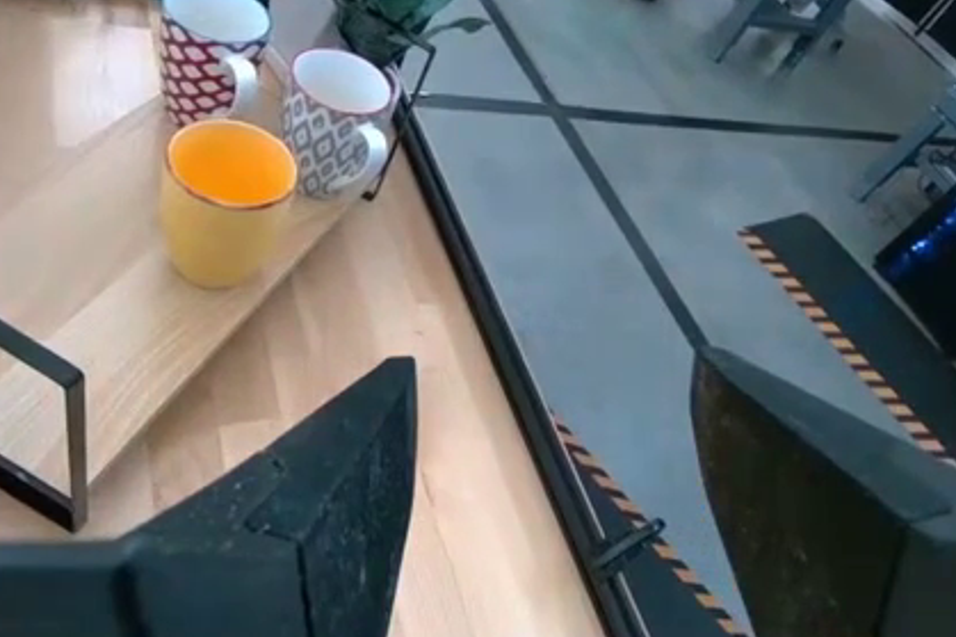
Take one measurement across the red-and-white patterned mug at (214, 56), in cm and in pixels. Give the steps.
Physical size ~ 7.6 cm
Edge pixels: (156, 46), (253, 63)
Apparent size = sqrt((253 - 156)**2 + (63 - 46)**2) = 98 px
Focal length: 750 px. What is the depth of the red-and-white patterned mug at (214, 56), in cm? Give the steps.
Depth = focal length * physical size / apparent size = 750 * 7.6 / 98 = 58.2 cm
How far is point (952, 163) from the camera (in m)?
2.694
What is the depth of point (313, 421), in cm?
8.4
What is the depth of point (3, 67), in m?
0.658
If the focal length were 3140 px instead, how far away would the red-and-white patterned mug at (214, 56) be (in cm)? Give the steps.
Depth = focal length * physical size / apparent size = 3140 * 7.6 / 98 = 243.5 cm
